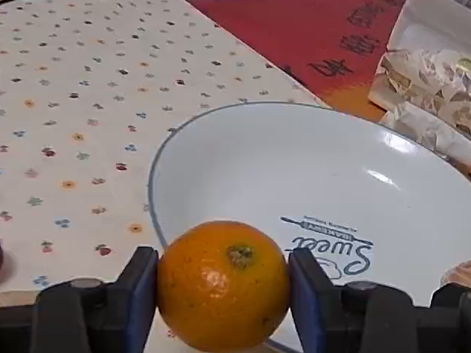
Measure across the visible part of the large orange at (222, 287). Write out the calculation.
Real size ≈ 3.5 cm
Edges: (222, 221), (222, 352)
Size in the image = 352 - 221 = 131 px
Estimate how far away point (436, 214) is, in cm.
32.4
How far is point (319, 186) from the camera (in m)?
0.34
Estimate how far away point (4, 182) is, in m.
0.30
